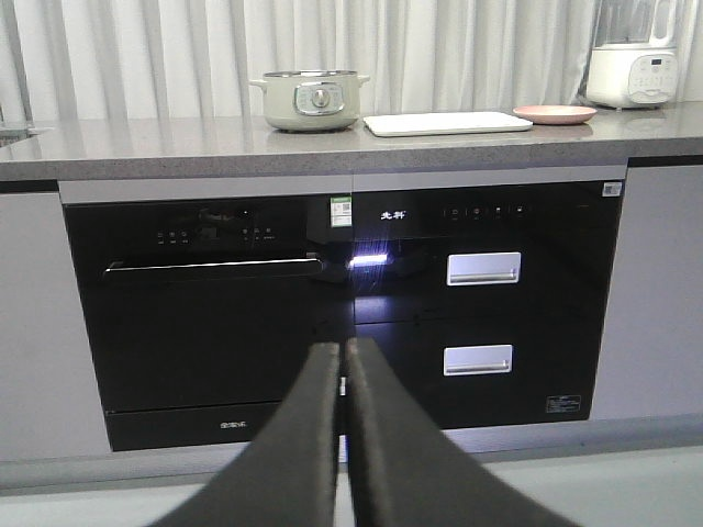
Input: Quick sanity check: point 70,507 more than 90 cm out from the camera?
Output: yep
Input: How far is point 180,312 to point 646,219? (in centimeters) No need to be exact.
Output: 104 cm
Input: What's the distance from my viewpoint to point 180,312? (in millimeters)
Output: 1196 mm
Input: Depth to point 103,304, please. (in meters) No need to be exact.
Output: 1.17 m
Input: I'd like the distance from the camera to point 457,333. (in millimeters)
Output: 1280 mm
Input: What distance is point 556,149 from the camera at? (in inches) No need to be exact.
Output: 44 in
